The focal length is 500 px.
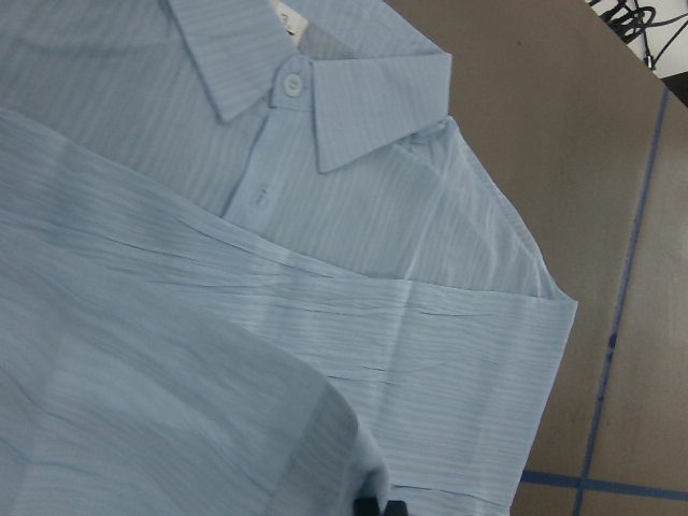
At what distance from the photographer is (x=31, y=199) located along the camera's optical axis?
8.67 inches

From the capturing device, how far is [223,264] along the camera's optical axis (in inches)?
10.50

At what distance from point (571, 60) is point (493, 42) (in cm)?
9.8

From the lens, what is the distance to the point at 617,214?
47.2 centimetres

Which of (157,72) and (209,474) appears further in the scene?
(157,72)

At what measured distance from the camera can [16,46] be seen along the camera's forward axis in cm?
21.6

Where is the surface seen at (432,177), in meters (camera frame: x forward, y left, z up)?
(0.345, -0.061, 0.057)

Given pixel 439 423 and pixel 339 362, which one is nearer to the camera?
pixel 339 362

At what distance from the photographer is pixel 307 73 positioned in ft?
0.954

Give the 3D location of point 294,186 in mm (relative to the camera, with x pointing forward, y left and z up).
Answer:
(290, 29, 43)

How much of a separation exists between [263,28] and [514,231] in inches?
9.30

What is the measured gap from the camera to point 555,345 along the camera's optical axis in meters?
0.404

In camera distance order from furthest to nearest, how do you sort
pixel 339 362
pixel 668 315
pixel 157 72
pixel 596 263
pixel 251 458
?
pixel 668 315 → pixel 596 263 → pixel 339 362 → pixel 157 72 → pixel 251 458

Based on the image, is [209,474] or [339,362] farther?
[339,362]

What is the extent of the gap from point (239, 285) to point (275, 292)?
0.88 inches

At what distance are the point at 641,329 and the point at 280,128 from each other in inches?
16.60

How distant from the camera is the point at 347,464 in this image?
0.183 metres

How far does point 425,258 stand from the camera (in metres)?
0.343

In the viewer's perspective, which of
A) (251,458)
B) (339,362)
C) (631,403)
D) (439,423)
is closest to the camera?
(251,458)

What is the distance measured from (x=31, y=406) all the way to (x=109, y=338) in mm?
42

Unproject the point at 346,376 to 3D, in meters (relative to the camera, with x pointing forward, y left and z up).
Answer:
(0.309, -0.001, -0.072)

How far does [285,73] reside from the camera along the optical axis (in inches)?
11.11

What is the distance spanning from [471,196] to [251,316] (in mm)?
187
